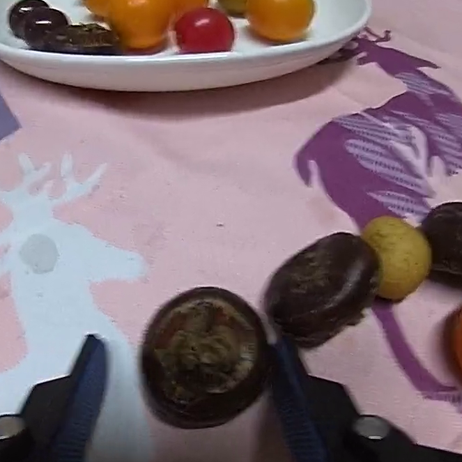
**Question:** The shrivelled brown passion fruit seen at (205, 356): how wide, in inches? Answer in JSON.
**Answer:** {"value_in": 1.4}

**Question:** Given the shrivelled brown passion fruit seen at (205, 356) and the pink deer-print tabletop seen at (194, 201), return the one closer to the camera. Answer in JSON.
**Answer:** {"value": "shrivelled brown passion fruit"}

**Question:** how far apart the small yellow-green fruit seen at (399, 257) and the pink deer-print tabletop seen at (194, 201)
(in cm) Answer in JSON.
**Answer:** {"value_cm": 7.7}

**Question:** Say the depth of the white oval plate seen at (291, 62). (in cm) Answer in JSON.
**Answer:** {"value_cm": 17.9}

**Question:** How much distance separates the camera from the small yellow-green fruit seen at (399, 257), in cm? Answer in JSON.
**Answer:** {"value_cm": 12.3}

